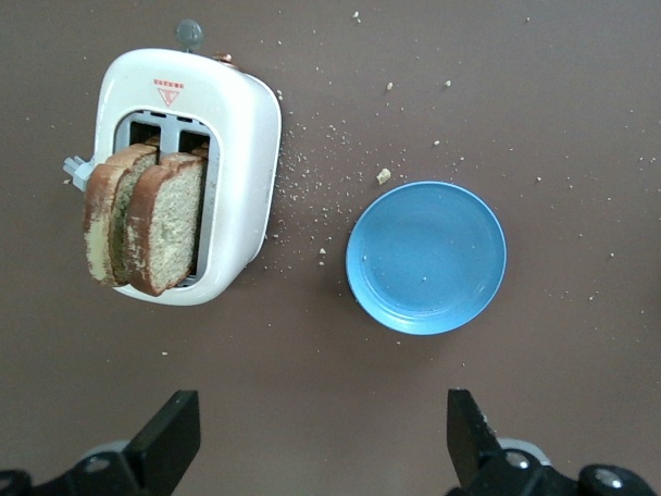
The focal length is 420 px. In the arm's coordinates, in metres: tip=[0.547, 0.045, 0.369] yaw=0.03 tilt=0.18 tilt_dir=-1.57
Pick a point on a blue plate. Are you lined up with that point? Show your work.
Blue plate: pixel (426, 257)
Going straight down, the gripper lands at: (344, 209)
Error right in the image ≈ 0.103 m
Error up in the image ≈ -0.062 m
Image right, in the arm's axes = (cos(yaw), sin(yaw)) = (cos(0.03), sin(0.03)) = (1.000, 0.030)
Image up, in the arm's axes = (-sin(yaw), cos(yaw)) = (-0.030, 1.000)
Move = error right × image right + error up × image up = 0.103 × (1.000, 0.030) + (-0.062) × (-0.030, 1.000) = (0.105, -0.059) m
New position = tip + move = (0.547, 0.045) + (0.105, -0.059) = (0.652, -0.014) m
Distance to move = √(0.105² + (-0.059)²) = 0.120 m
Lined up (within 0.02 m)? 0.120 ≥ 0.02, so no
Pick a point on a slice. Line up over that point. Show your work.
Slice: pixel (163, 219)
Going straight down, the gripper lands at: (344, 209)
Error right in the image ≈ -0.129 m
Error up in the image ≈ 0.038 m (measured in the arm's xy plane; from this camera angle, the point appears below the landing spot)
Image right, in the arm's axes = (cos(yaw), sin(yaw)) = (cos(0.03), sin(0.03)) = (1.000, 0.030)
Image up, in the arm's axes = (-sin(yaw), cos(yaw)) = (-0.030, 1.000)
Move = error right × image right + error up × image up = -0.129 × (1.000, 0.030) + 0.038 × (-0.030, 1.000) = (-0.130, 0.034) m
New position = tip + move = (0.547, 0.045) + (-0.130, 0.034) = (0.417, 0.079) m
Distance to move = √((-0.130)² + 0.034²) = 0.134 m
Lined up to begin with (within 0.02 m)? 0.134 ≥ 0.02, so no
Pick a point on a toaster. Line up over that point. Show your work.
Toaster: pixel (187, 98)
Going straight down, the gripper lands at: (344, 209)
Error right in the image ≈ -0.120 m
Error up in the image ≈ 0.126 m
Image right, in the arm's axes = (cos(yaw), sin(yaw)) = (cos(0.03), sin(0.03)) = (1.000, 0.030)
Image up, in the arm's axes = (-sin(yaw), cos(yaw)) = (-0.030, 1.000)
Move = error right × image right + error up × image up = -0.120 × (1.000, 0.030) + 0.126 × (-0.030, 1.000) = (-0.124, 0.122) m
New position = tip + move = (0.547, 0.045) + (-0.124, 0.122) = (0.423, 0.167) m
Distance to move = √((-0.124)² + 0.122²) = 0.174 m
Lined up to begin with (within 0.02 m)? 0.174 ≥ 0.02, so no
